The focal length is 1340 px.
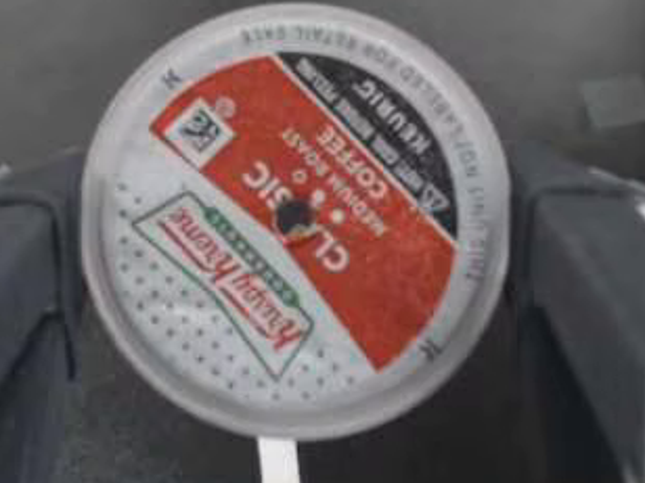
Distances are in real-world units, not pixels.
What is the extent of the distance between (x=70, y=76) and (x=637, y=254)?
34.5 centimetres

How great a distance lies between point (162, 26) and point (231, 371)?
0.33 m

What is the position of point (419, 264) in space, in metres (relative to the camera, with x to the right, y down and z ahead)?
(0.008, 0.002, 0.114)

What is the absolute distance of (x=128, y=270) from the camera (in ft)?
0.38

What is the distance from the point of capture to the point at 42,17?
434 millimetres

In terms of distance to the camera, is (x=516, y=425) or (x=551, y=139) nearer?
(x=516, y=425)

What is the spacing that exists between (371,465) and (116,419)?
65 millimetres

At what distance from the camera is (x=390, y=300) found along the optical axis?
0.11 m

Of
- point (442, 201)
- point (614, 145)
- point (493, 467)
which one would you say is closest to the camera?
point (442, 201)

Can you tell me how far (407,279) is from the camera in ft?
0.37

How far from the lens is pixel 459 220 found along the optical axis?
11.4 cm

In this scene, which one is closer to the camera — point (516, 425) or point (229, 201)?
point (229, 201)

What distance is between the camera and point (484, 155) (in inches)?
4.47

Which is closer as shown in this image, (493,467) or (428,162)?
(428,162)

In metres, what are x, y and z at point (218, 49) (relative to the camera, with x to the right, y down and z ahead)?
(-0.009, -0.017, 0.115)

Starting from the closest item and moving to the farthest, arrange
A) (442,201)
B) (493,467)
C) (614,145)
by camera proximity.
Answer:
(442,201) < (493,467) < (614,145)

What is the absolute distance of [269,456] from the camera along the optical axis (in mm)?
325

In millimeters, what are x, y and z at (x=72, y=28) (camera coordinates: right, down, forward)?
(-81, -70, 430)

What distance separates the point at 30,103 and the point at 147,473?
0.456ft

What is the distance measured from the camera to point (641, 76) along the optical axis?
1.304ft

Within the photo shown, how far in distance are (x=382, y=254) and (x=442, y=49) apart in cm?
30.4

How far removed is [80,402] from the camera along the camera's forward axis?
0.34 metres

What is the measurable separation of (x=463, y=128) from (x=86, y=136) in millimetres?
296
